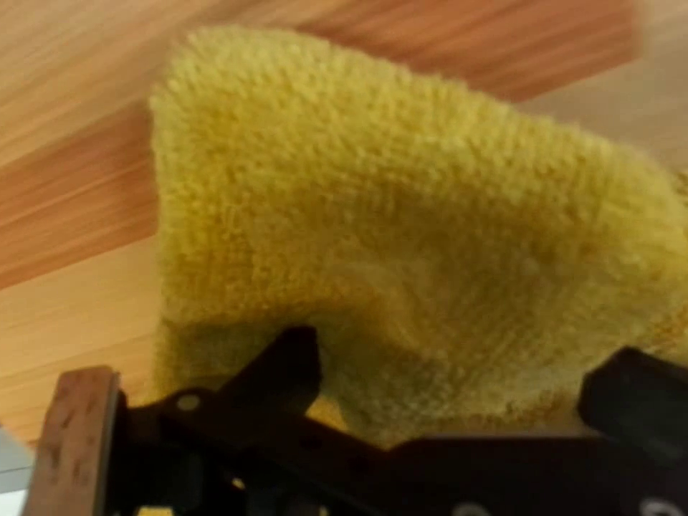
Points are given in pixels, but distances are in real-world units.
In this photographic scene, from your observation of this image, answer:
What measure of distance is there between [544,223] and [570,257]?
1.0 centimetres

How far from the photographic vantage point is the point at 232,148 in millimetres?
116

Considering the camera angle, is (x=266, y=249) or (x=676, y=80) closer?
(x=676, y=80)

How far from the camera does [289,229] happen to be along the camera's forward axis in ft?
0.404

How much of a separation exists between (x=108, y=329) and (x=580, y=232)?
0.137 m

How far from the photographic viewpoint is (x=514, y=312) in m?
0.122

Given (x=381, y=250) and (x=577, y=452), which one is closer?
(x=577, y=452)

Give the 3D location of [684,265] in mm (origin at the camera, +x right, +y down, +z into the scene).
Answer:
(75, 2, 114)

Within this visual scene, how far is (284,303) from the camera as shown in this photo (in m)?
0.133

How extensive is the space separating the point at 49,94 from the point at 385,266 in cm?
8.8

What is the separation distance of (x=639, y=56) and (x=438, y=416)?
0.307 ft

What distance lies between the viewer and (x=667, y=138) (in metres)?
0.108

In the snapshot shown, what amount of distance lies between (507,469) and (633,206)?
0.204 feet

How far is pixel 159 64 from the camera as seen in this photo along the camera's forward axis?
115 millimetres

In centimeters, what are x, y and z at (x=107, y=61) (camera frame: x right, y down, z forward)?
(-5.2, -4.3, 11.6)

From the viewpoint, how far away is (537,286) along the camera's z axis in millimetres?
118

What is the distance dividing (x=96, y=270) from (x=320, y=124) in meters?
0.083

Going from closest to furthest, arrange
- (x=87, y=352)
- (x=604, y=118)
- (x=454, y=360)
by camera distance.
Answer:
1. (x=604, y=118)
2. (x=454, y=360)
3. (x=87, y=352)

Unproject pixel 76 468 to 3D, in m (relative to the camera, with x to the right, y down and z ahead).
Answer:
(-0.043, 0.034, 0.086)

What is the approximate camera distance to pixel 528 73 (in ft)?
0.344

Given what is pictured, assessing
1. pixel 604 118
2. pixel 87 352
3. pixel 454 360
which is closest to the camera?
pixel 604 118

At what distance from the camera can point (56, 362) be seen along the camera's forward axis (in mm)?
177

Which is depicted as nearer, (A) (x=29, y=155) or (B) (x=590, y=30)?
(B) (x=590, y=30)
